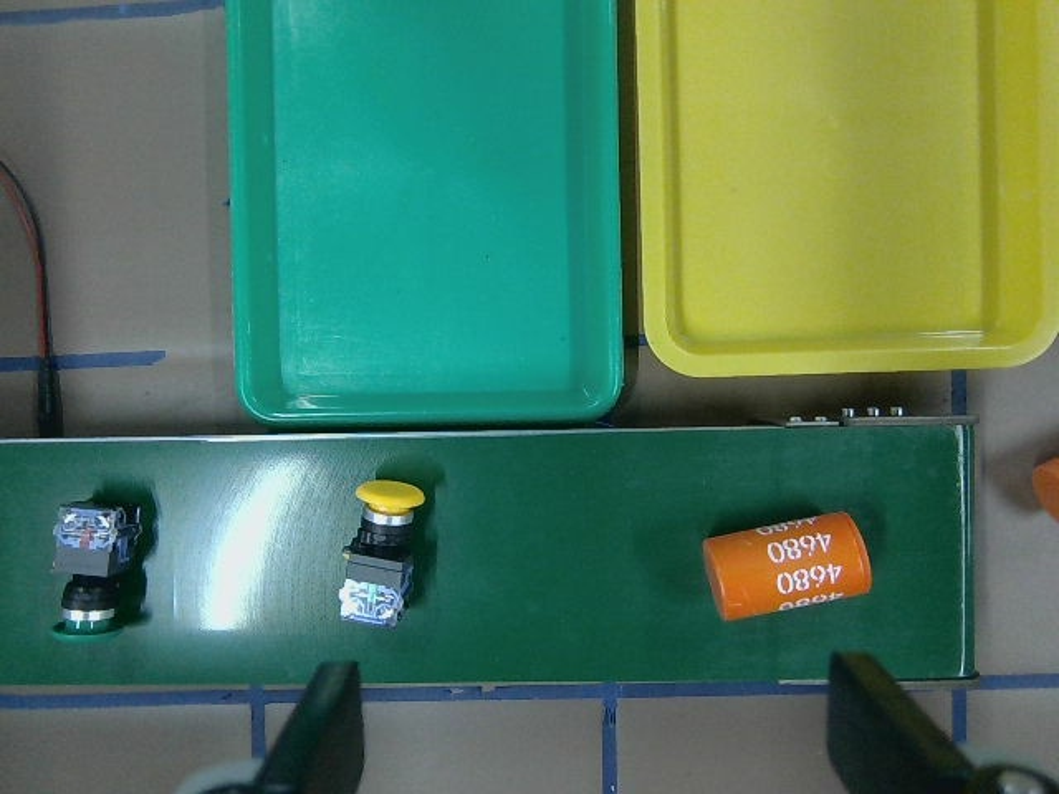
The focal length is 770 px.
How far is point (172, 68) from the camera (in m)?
0.522
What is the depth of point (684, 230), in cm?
51.2
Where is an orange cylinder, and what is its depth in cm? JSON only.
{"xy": [806, 561], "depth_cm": 43.2}
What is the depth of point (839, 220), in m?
0.510
